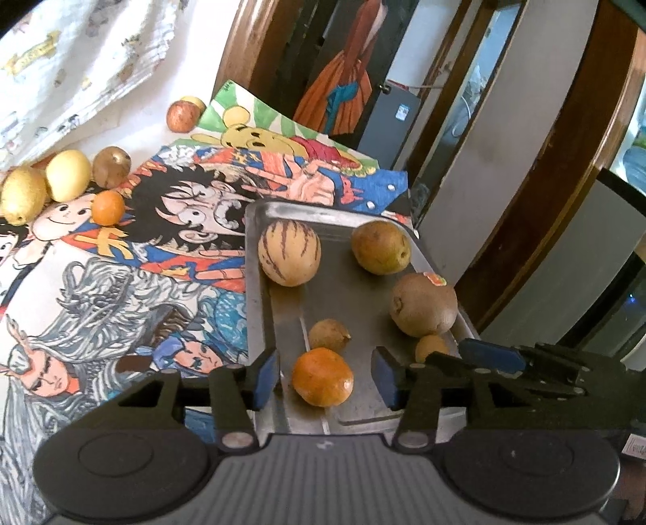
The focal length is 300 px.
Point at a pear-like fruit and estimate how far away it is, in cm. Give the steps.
Position in the image: (380, 247)
Endpoints: (354, 256), (408, 238)
Size in the image = √((408 - 354)² + (256 - 238)²) = 57 px
Actual size ≈ 5.4 cm
Distance = focal length × actual size / size in the image = 300 × 5.4 / 57 = 28.4 cm
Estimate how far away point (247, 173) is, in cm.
37.5
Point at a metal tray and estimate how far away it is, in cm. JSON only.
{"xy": [258, 306], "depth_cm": 20.6}
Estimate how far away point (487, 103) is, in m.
1.218
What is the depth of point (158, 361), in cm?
15.3
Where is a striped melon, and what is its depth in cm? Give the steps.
Position in the image: (288, 254)
Endpoints: (289, 220), (289, 287)
Size in the image = 287 - 220 = 67 px
Actual size ≈ 5.2 cm
Distance = focal length × actual size / size in the image = 300 × 5.2 / 67 = 23.3 cm
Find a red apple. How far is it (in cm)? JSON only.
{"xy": [179, 116], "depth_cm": 41.6}
